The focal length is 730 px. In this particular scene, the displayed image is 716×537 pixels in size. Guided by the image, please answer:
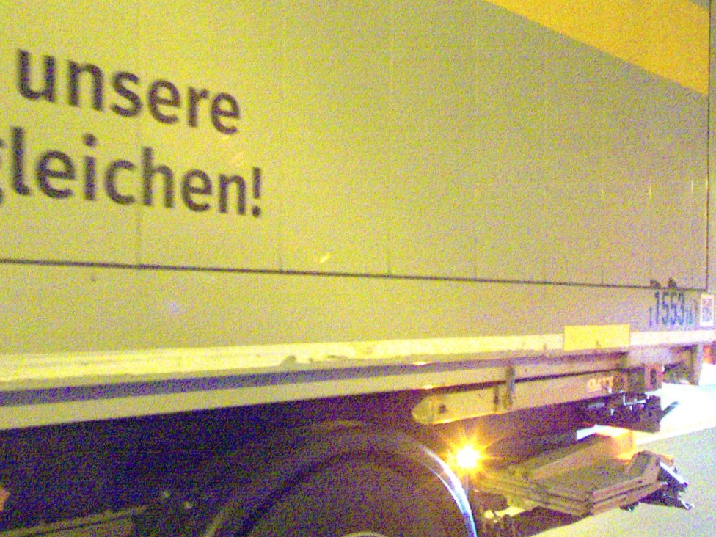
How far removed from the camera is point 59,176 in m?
1.53

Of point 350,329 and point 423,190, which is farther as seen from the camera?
point 423,190

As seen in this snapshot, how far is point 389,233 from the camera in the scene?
2192 mm

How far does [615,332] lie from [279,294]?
5.90 feet

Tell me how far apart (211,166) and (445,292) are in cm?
96

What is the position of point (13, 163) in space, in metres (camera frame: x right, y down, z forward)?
(-0.72, -0.21, 1.52)

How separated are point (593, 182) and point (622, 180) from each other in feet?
0.80

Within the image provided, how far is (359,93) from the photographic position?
2.22 metres

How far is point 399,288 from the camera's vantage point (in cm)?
228

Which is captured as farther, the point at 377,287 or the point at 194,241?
the point at 377,287

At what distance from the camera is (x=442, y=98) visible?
2.40 metres

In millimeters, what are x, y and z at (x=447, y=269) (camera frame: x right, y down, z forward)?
(296, 6, 2418)

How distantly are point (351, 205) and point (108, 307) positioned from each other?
0.87m

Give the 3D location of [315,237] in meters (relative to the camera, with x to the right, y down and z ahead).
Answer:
(-0.11, -0.08, 1.93)

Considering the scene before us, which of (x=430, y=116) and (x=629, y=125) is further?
(x=629, y=125)

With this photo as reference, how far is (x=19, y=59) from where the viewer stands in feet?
4.90

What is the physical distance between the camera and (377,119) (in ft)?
7.33

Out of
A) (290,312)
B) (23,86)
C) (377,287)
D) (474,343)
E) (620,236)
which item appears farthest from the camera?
(620,236)

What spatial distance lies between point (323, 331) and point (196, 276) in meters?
0.48

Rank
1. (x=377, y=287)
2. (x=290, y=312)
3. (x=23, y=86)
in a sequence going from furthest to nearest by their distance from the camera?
(x=377, y=287) > (x=290, y=312) > (x=23, y=86)

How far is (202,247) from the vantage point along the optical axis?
1.74m

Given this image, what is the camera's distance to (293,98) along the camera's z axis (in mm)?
1847

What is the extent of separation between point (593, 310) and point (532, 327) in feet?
1.70
